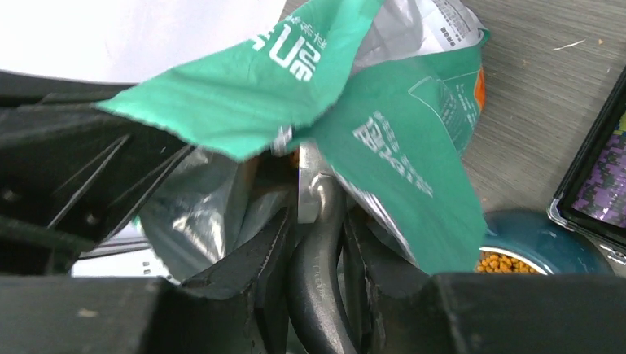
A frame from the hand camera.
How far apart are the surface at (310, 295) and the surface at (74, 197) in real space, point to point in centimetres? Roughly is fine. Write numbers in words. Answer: Eleven centimetres
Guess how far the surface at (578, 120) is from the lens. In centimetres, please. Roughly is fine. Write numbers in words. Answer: Thirty-two centimetres
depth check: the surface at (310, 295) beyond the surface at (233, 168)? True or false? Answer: False
